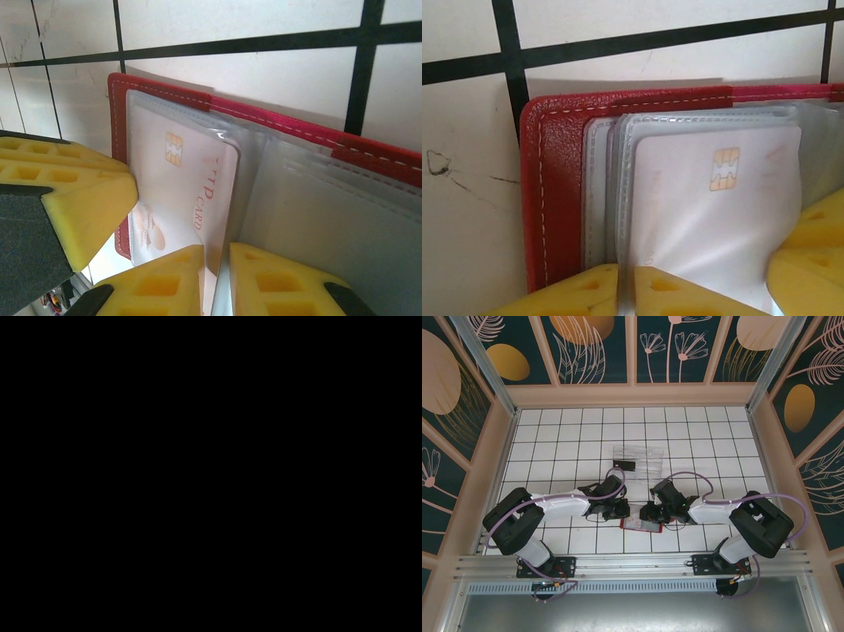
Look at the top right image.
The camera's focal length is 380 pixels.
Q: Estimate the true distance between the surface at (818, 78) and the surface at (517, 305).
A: 11.2 centimetres
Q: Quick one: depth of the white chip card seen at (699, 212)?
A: 9.9 centimetres
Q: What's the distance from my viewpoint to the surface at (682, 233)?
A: 9.9 centimetres
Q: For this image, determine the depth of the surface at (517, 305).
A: 7.1 centimetres
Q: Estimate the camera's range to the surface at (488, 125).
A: 7.6 centimetres
